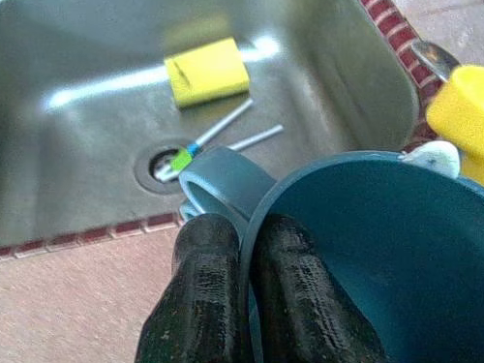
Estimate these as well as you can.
In a depth map coloured red for near and blue for far, would the handle be bluer than the yellow sponge?
No.
Of the statements the handle is nearer or the yellow sponge is nearer, regarding closeness to the lens, which one holds?
The handle is nearer.
A caption banner slides in from one edge of the photo. From which edge, top or bottom, must it come to cover the yellow sponge before the handle?
Top.
Which side of the mug is the midpoint between the handle and the mug, right or left?
Left.
If a divider were set up midway between the yellow sponge and the mug, which compartment would the mug end up in, from the camera's view: left or right?
Right.
Measuring in pixels up from the bottom edge of the photo, is the handle at a greater height than the yellow sponge?
No.
